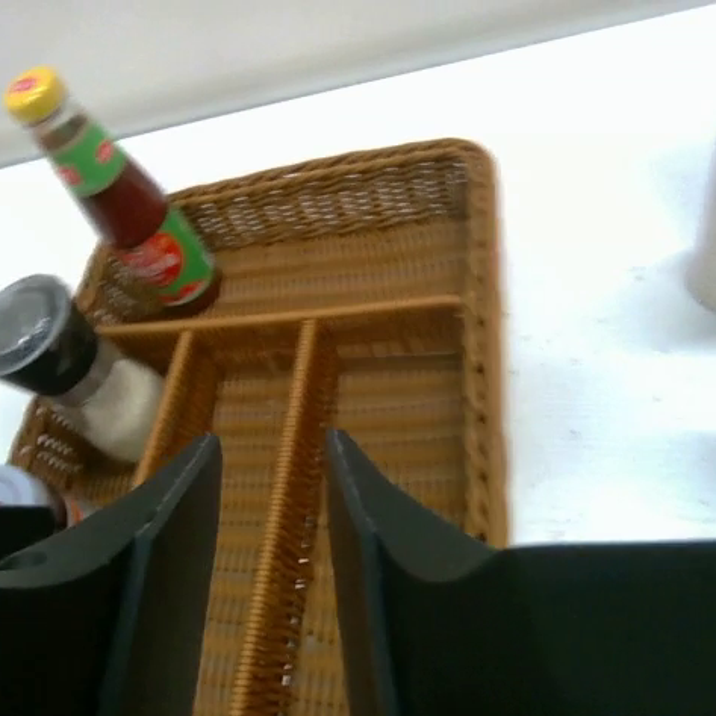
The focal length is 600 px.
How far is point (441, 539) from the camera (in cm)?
8.2
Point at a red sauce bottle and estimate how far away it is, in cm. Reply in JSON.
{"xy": [149, 233], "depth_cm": 38.6}
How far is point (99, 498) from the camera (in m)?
0.099
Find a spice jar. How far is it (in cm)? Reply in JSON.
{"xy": [32, 341], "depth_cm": 29.8}
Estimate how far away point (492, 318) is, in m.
0.292
